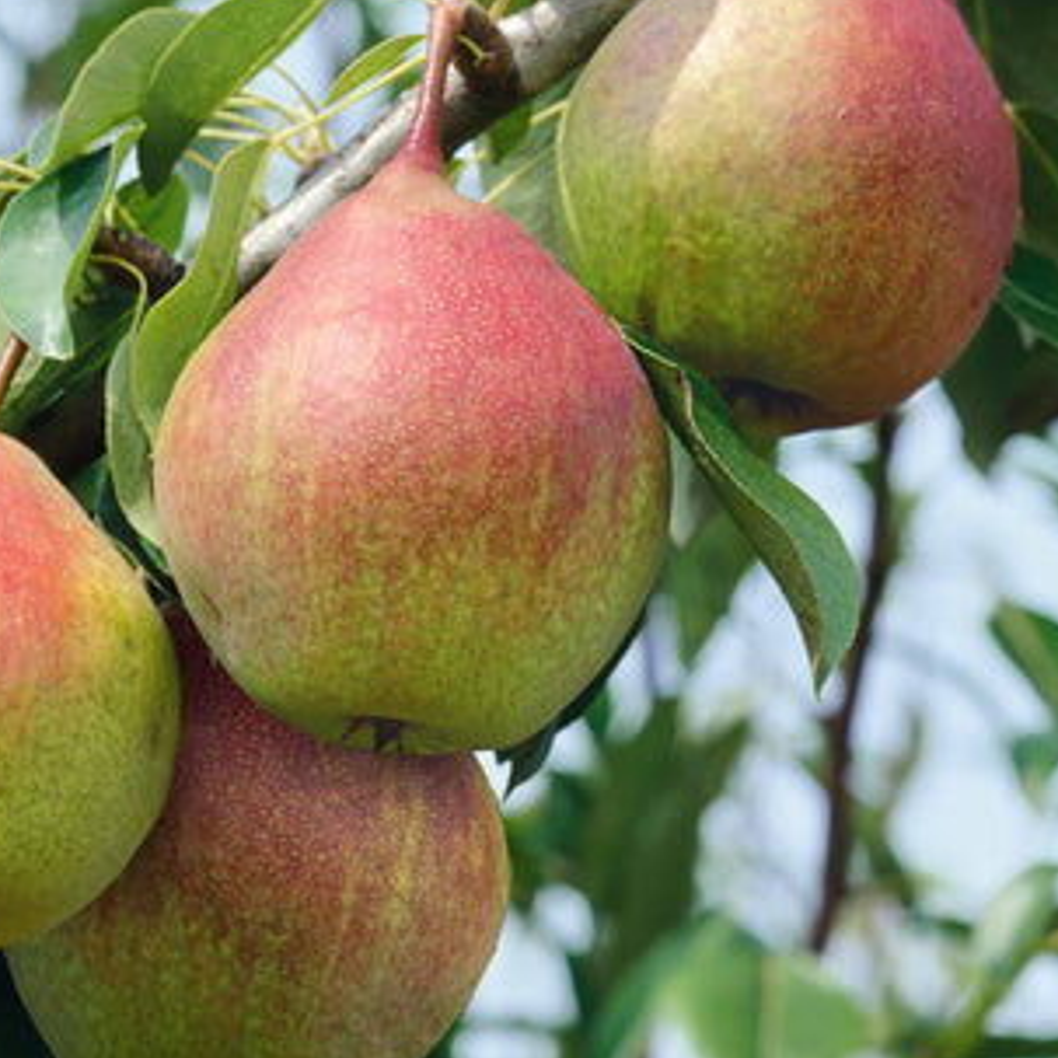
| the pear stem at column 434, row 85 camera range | 21.4 inches |
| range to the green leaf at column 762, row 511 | 19.5 inches |
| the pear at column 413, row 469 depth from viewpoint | 18.9 inches |
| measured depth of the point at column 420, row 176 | 20.8 inches |
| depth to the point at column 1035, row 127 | 25.4 inches |
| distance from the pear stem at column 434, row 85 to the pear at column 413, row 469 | 3.4 inches |
